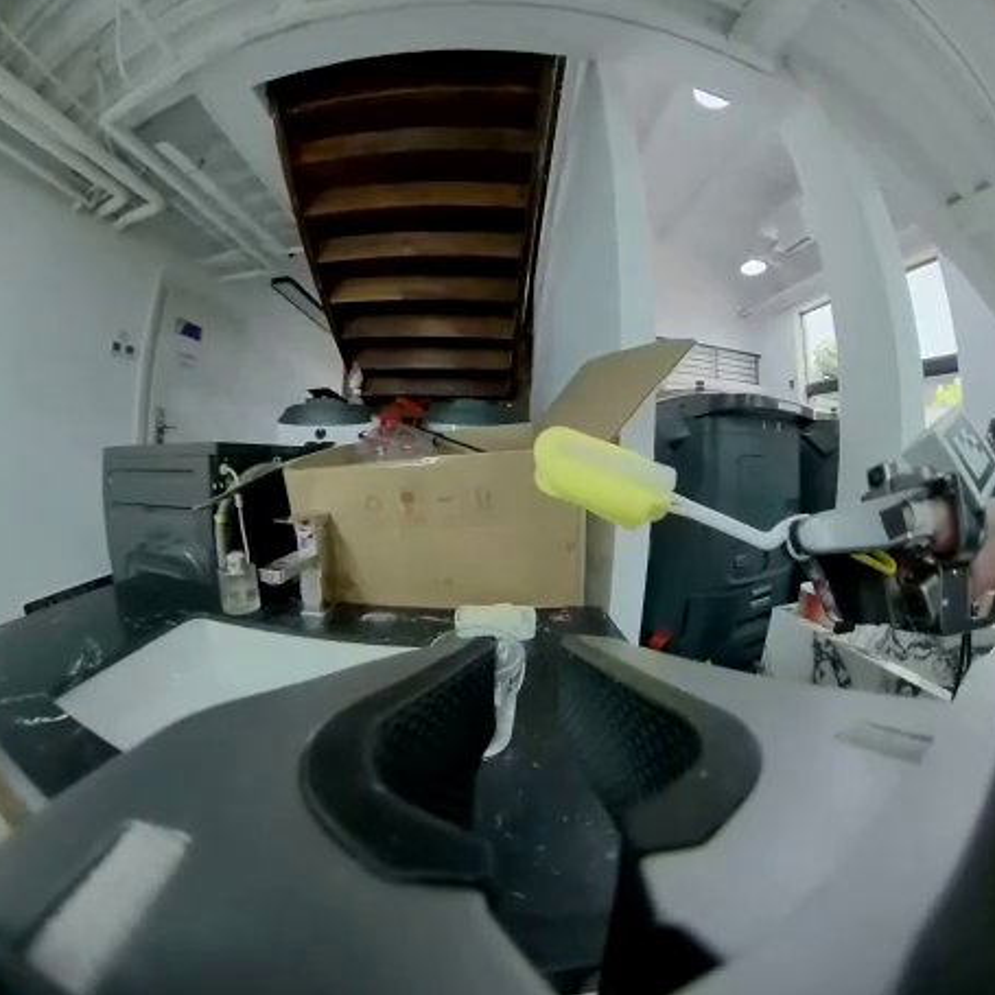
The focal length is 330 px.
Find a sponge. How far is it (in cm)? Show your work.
Pixel: (615, 484)
Opposite edges: (535, 450), (668, 506)
Span in pixels = sqrt((668 - 535)^2 + (506 - 450)^2) = 144 px
Real span: about 8.3 cm
Depth = focal length * real span / span in pixels = 330 * 8.3 / 144 = 19.0 cm
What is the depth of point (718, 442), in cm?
83.8
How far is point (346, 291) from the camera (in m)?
1.689
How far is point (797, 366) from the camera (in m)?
4.850
